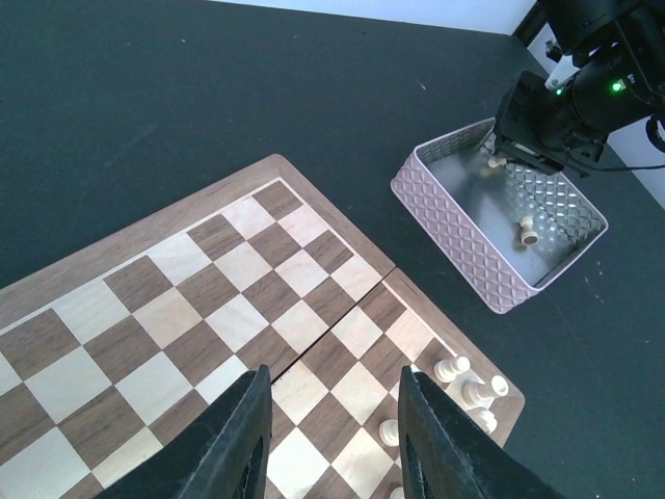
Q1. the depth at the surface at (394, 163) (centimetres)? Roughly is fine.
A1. 44 centimetres

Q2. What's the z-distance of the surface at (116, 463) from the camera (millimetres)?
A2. 206 millimetres

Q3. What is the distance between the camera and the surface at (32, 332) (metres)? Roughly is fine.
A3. 0.22 metres

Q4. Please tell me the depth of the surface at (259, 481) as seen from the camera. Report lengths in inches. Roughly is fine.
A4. 3 inches

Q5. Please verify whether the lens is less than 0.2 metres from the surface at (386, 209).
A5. no

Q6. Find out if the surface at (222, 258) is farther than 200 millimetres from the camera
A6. yes

